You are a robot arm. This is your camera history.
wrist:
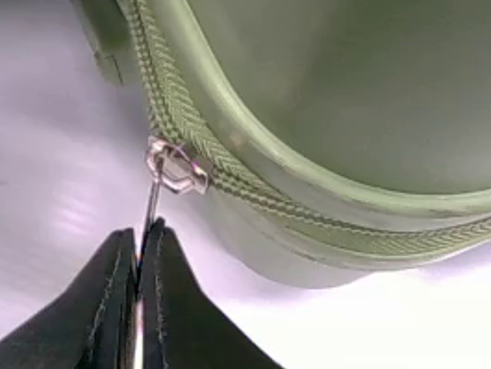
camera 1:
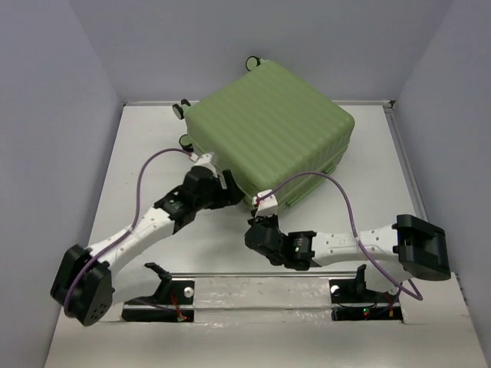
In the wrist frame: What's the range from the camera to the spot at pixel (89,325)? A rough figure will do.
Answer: roughly 10 centimeters
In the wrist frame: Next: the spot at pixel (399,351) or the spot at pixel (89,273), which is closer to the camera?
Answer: the spot at pixel (89,273)
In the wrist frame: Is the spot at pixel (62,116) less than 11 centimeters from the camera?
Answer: no
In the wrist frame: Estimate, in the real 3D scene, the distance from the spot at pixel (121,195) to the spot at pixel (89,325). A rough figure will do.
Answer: roughly 17 centimeters
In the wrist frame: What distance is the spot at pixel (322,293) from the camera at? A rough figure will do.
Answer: roughly 26 centimeters
